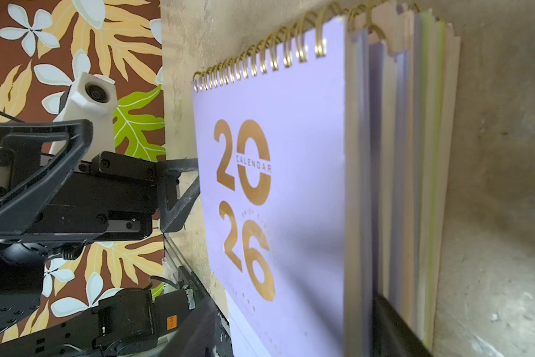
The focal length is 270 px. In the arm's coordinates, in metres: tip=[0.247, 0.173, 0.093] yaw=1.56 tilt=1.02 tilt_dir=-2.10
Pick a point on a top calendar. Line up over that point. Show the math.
Top calendar: pixel (283, 192)
Going straight down, the gripper lands at: (303, 308)
Error right in the image ≈ -0.006 m
Error up in the image ≈ 0.040 m
Image right, in the arm's axes = (cos(yaw), sin(yaw)) = (cos(1.56), sin(1.56)) = (0.011, 1.000)
Image up, in the arm's axes = (-sin(yaw), cos(yaw)) = (-1.000, 0.011)
Move = error right × image right + error up × image up = -0.006 × (0.011, 1.000) + 0.040 × (-1.000, 0.011) = (-0.040, -0.006) m
Target = tip + move = (0.247, 0.173) + (-0.040, -0.006) = (0.207, 0.167) m
Length of the move = √((-0.040)² + (-0.006)²) = 0.040 m
Lined up before moving (within 0.02 m)? 0.040 ≥ 0.02, so no
